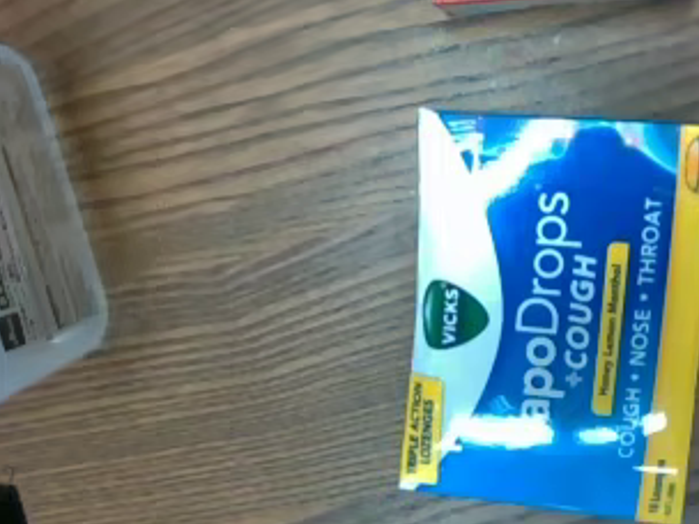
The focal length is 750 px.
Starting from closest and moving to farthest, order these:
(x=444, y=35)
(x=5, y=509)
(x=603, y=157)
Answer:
(x=5, y=509), (x=603, y=157), (x=444, y=35)

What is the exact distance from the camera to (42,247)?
0.696 feet

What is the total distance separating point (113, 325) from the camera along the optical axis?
0.272m

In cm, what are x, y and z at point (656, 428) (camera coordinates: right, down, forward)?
(8.4, 4.6, 20.1)

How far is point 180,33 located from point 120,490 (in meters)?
0.168

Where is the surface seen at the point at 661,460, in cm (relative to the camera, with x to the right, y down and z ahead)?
(8.6, 5.5, 20.3)

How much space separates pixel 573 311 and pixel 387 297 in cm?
6.7

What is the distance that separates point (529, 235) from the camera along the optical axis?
0.200m

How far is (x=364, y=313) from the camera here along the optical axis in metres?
0.249

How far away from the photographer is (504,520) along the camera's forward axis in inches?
9.76

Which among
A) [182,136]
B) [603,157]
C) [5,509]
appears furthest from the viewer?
[182,136]

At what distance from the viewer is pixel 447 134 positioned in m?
0.203

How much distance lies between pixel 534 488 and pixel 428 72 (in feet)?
0.422

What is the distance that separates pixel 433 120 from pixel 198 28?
93mm

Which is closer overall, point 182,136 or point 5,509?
point 5,509

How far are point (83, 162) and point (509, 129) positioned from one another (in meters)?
0.152

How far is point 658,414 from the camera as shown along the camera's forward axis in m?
0.200

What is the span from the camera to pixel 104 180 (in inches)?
10.42

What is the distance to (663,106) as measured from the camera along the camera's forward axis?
216 mm

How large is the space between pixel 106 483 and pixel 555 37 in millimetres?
224

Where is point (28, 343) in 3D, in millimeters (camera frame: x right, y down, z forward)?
(-83, 21, 196)

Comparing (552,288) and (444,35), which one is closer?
(552,288)

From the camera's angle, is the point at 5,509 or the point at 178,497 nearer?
the point at 5,509
